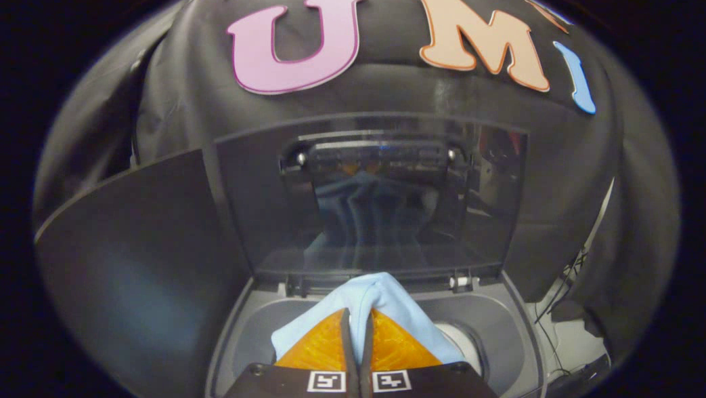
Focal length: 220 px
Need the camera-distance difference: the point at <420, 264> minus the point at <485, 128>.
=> About 7.7 cm
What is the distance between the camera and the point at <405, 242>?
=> About 26.2 cm
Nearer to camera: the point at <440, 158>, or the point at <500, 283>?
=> The point at <440, 158>
